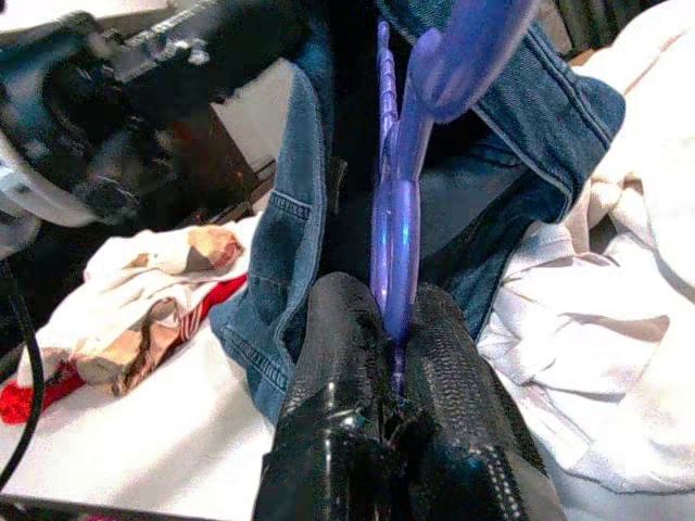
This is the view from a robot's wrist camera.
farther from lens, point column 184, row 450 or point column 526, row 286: Point column 184, row 450
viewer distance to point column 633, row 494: 0.146 metres
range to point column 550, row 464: 0.172 metres
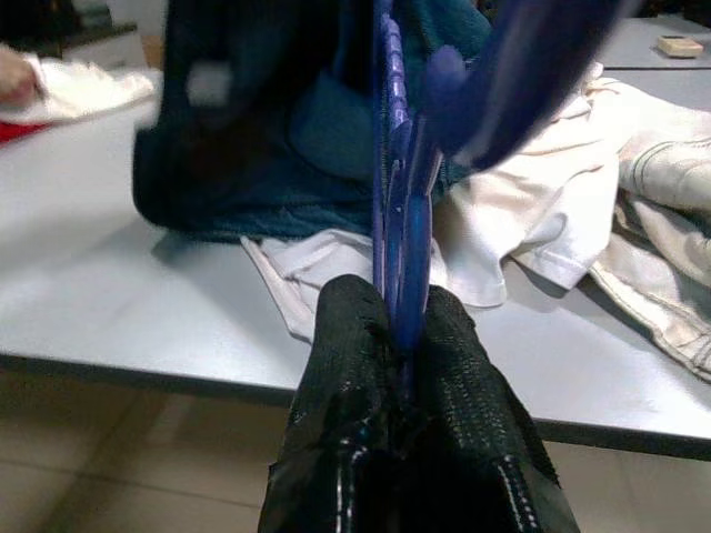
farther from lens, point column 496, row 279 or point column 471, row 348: Point column 496, row 279
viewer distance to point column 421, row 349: 0.072 metres
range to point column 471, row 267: 0.260 metres
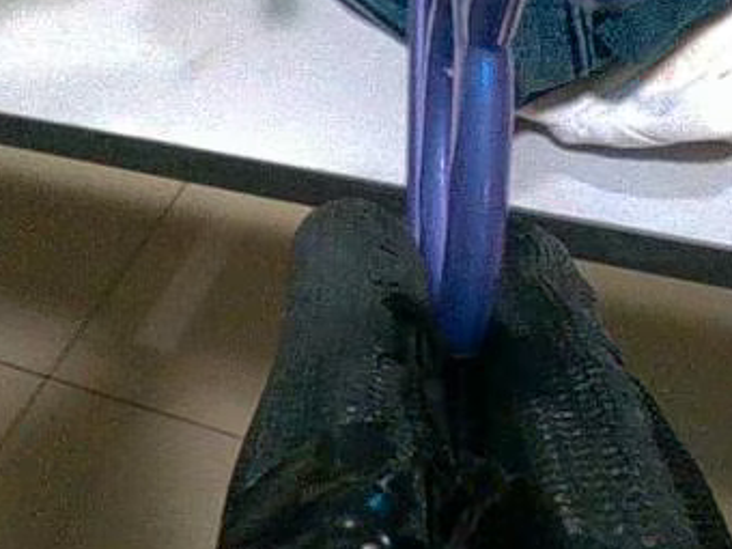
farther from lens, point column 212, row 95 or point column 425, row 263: Point column 212, row 95
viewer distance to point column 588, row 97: 0.229 metres
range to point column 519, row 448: 0.062 metres
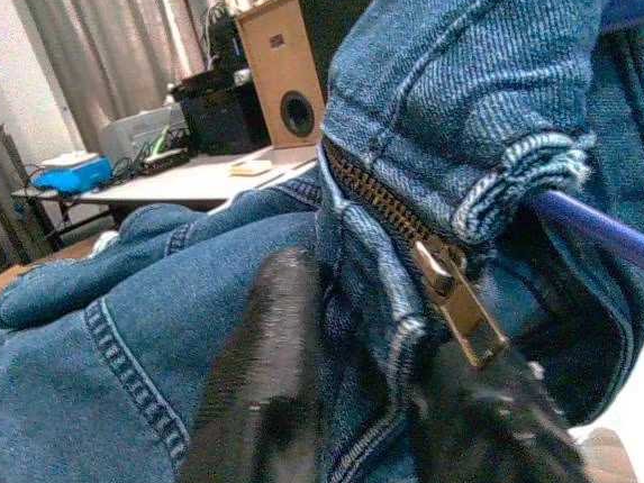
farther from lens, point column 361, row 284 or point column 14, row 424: Point column 14, row 424
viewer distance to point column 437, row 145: 0.080 metres
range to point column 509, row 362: 0.064 metres
